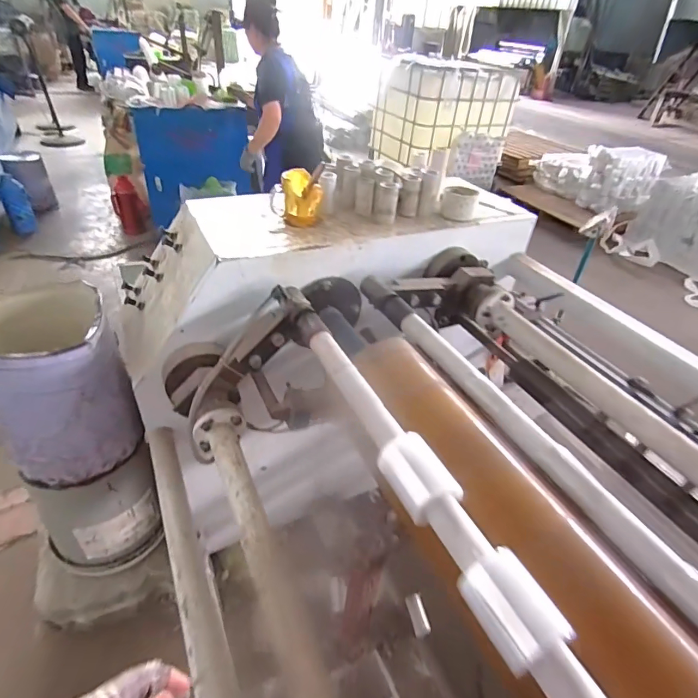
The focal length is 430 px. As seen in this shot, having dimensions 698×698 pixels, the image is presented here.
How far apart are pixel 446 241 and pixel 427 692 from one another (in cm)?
103.6

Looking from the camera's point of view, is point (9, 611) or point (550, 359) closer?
point (550, 359)

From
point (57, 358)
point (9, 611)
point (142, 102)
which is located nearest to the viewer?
point (57, 358)

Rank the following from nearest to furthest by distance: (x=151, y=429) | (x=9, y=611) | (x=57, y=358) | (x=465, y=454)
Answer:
(x=465, y=454), (x=57, y=358), (x=151, y=429), (x=9, y=611)

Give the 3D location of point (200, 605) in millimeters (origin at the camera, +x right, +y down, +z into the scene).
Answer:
(-227, 394, 661)

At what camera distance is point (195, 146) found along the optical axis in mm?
2410

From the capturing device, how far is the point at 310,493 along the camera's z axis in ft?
4.486

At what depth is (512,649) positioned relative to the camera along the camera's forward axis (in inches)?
15.13

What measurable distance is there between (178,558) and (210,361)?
1.139 ft

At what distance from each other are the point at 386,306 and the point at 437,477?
40.3cm

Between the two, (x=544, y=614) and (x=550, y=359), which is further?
(x=550, y=359)

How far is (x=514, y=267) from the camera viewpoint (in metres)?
1.100

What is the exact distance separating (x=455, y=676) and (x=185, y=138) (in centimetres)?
265.1

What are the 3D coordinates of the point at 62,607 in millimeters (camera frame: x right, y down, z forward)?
(-701, 634, 1056)

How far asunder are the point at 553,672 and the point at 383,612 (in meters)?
0.828

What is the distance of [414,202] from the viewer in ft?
3.222

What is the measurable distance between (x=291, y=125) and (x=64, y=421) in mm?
1822

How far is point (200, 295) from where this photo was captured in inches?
31.66

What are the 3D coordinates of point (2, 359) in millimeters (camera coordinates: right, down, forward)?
(-593, 18, 745)

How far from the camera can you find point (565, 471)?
0.550 metres

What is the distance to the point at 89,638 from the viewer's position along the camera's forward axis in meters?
1.145

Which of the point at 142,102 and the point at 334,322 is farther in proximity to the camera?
the point at 142,102

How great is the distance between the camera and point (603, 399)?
2.493 ft
